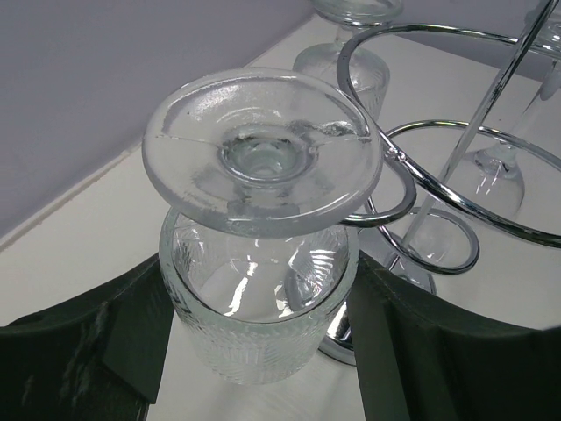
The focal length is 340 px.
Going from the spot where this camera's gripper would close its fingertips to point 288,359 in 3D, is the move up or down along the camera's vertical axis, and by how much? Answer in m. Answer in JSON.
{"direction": "down", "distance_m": 0.033}

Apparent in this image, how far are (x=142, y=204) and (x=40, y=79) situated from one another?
0.512 feet

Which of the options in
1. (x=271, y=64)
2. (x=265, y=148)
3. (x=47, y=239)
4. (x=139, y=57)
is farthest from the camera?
(x=271, y=64)

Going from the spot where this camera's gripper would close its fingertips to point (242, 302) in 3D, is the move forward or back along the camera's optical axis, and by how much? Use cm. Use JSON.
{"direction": "back", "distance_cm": 4.3}

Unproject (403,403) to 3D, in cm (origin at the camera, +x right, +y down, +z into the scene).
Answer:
(2.8, 4.3, 7.8)

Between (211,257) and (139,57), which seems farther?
(139,57)

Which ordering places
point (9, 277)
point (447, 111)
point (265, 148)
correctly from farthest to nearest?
1. point (447, 111)
2. point (9, 277)
3. point (265, 148)

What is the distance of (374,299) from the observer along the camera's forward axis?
9.8 cm

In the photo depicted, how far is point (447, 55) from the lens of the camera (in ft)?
2.13

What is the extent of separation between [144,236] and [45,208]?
0.13 metres

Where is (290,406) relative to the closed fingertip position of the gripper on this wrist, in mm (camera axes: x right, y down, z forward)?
(13, 139, 132)

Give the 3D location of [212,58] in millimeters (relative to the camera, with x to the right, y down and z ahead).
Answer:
(-107, -239, 522)

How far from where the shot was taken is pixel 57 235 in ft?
1.21

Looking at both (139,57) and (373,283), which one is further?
(139,57)

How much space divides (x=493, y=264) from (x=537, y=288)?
4.6 centimetres

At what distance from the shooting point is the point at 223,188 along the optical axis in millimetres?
81

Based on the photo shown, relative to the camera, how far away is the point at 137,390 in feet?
0.28

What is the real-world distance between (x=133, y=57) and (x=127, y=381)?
42.1 centimetres

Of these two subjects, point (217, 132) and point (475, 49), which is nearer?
point (217, 132)

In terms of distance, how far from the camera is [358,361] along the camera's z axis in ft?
0.40

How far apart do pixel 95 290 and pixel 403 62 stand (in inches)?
26.22

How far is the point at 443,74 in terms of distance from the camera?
0.61m

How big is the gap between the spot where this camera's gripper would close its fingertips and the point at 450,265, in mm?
292

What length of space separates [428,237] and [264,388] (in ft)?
0.79

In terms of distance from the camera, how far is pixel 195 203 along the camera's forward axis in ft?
0.26

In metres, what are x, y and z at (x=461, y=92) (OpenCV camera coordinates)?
(0.301, -0.206, 0.573)

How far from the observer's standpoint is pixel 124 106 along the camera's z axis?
0.43 metres
